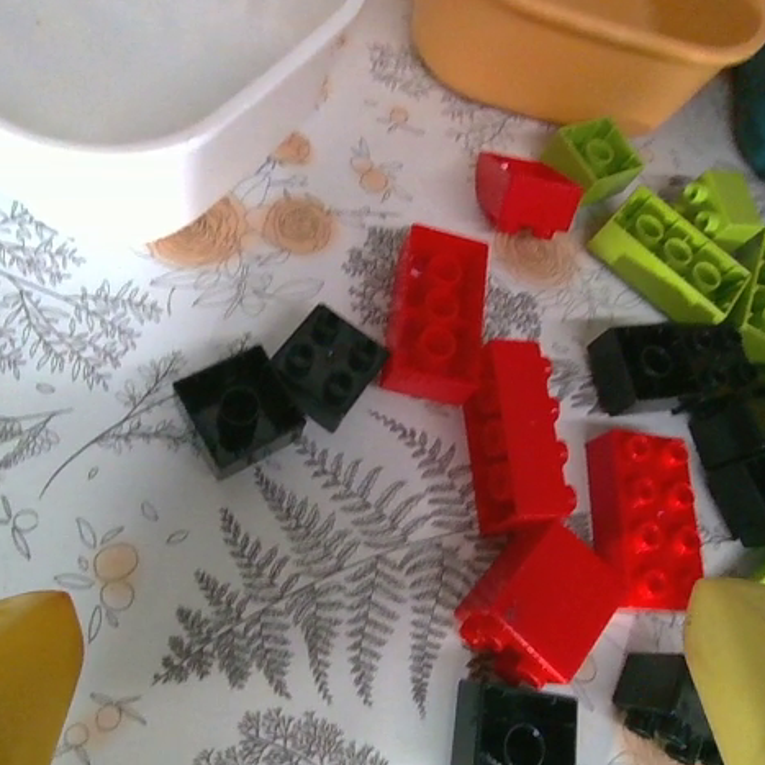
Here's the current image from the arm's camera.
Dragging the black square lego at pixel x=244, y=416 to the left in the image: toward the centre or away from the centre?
Away from the centre.

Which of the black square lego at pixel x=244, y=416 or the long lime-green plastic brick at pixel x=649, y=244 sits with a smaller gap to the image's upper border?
The long lime-green plastic brick.

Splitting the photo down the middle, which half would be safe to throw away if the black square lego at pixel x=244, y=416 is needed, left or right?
Right.

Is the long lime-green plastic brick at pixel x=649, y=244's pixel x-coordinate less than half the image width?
No.

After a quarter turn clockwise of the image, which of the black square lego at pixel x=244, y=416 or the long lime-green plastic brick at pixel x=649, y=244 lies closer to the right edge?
The long lime-green plastic brick.

